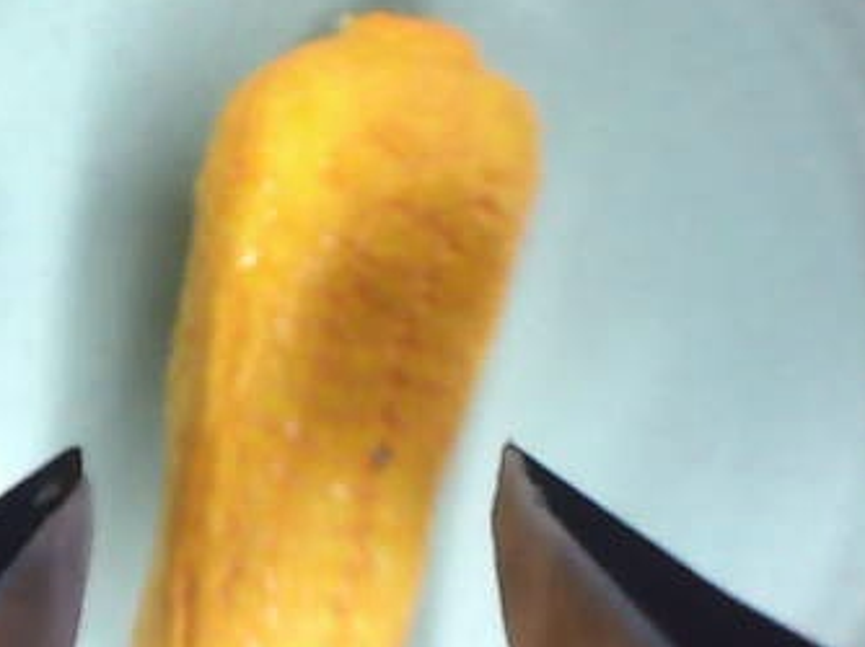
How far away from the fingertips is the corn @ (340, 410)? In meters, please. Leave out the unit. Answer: 0.009
